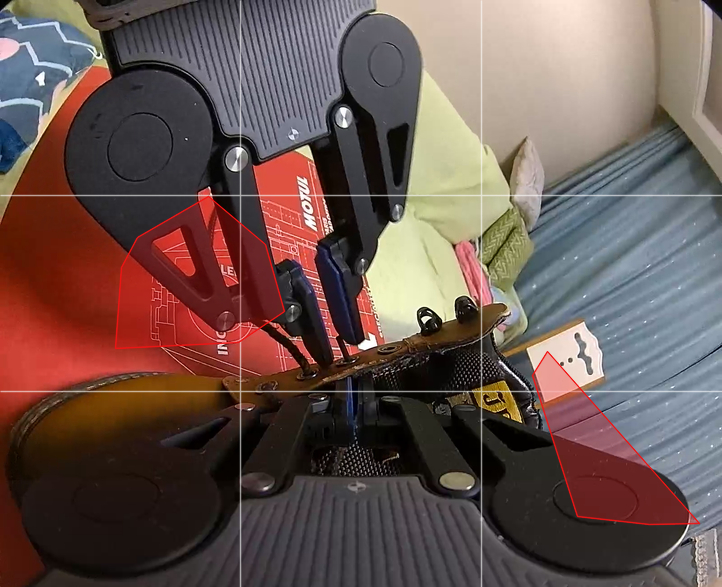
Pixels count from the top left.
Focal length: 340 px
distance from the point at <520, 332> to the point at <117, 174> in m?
2.26
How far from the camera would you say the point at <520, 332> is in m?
2.02
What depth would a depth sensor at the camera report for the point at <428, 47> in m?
1.07
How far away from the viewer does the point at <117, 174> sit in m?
0.06
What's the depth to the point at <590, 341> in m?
1.52
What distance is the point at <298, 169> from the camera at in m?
0.40
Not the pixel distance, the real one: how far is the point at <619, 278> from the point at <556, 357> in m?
0.79
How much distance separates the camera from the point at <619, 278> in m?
1.71
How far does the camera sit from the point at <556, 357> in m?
1.61
